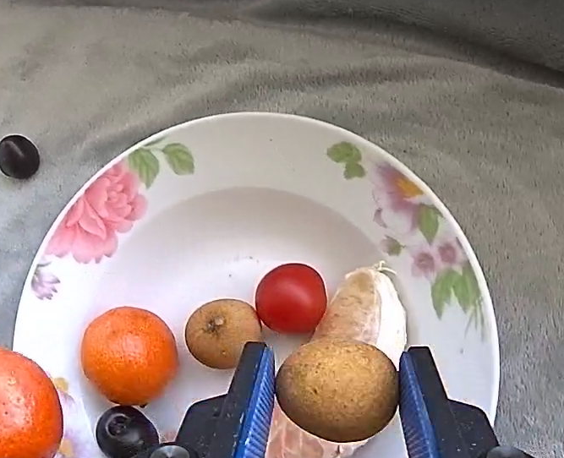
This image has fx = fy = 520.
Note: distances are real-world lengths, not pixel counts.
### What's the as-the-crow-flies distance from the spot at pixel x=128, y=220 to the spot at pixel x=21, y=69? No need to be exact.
approx. 15 centimeters

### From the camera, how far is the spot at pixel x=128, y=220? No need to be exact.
approx. 20 centimeters

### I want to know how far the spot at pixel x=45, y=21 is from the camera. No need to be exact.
approx. 28 centimeters

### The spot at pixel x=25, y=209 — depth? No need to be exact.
approx. 24 centimeters

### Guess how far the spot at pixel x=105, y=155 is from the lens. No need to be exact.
approx. 24 centimeters

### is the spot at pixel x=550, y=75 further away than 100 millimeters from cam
yes

